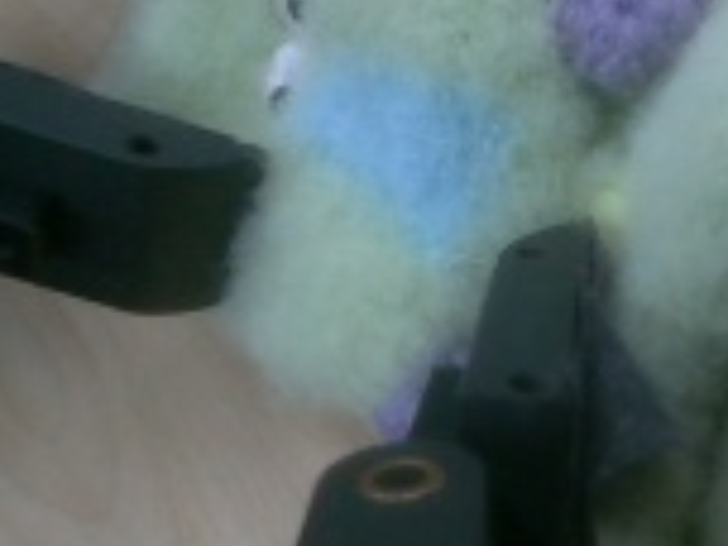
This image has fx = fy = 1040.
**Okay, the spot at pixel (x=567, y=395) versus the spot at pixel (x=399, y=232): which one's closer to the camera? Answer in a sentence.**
The spot at pixel (x=567, y=395) is in front.

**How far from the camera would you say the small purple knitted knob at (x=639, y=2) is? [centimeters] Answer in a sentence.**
I'd say 8.3 cm.

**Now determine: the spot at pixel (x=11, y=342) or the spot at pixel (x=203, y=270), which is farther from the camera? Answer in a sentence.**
It's the spot at pixel (x=11, y=342).

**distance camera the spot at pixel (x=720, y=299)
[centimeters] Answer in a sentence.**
It's 7.9 cm away.

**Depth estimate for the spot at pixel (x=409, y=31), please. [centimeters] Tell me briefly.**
Approximately 9.3 cm.

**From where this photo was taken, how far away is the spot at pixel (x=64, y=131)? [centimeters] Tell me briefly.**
Roughly 10.8 cm.

